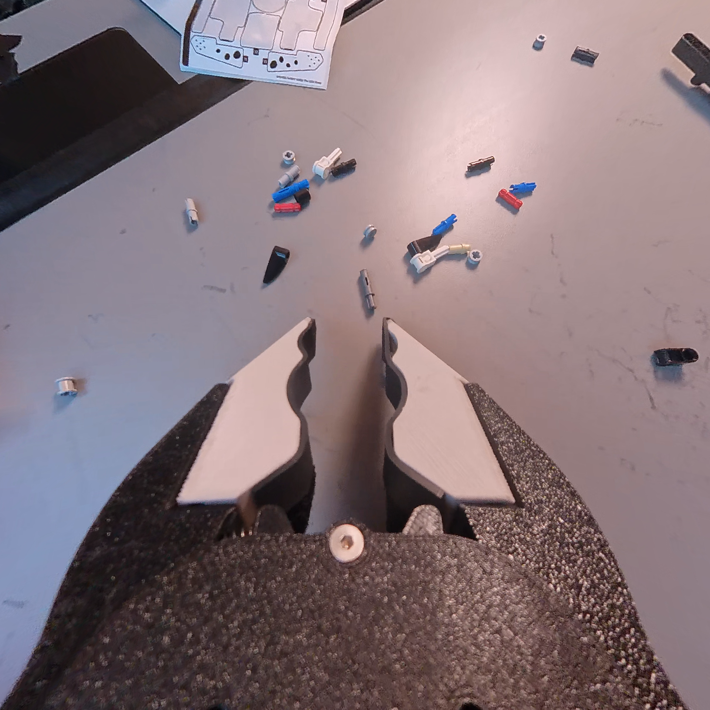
Quick one: depth of the spot at [673, 539] (centimeters)? Number only.

13.3

Of the spot at [607, 617] and the spot at [221, 453], is the latter farther from the camera? True or false?

True

What's the camera depth reading for the spot at [260, 259] (centimeters)? Number only.

17.4

between the spot at [112, 298] and the spot at [554, 61] which is further from camera

spot at [554, 61]

How much distance lies between the spot at [673, 539] and the spot at [584, 334], point to point (centimeters)? Number only.

9.9

Distance, the spot at [221, 453] to the spot at [112, 298] (centimeters)? Number only.

15.1

What depth would a depth sensor at the camera report for the spot at [584, 334] (centimeters)? Number only.

15.9

